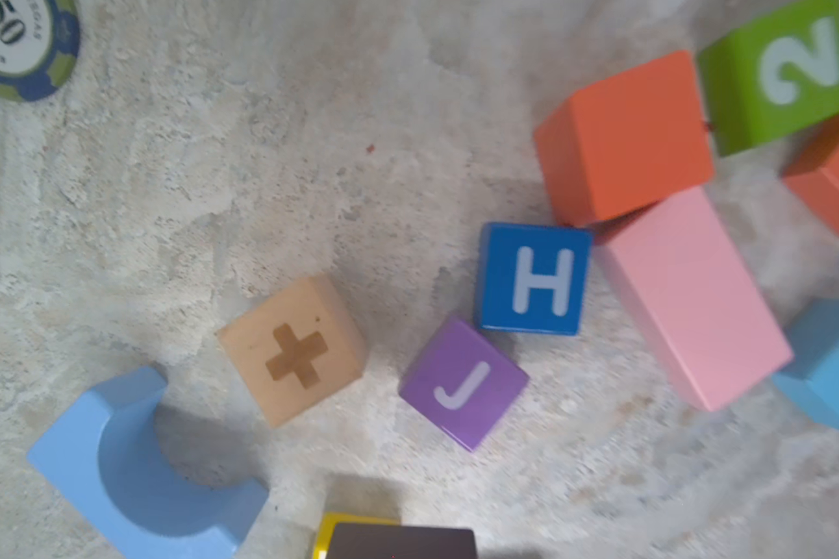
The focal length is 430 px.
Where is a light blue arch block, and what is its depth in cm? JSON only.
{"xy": [178, 525], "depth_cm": 13.0}
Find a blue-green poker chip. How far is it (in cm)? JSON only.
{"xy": [4, 0], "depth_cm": 12.5}
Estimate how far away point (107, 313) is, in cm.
14.3
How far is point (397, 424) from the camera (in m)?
0.148
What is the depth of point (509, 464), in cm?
15.0
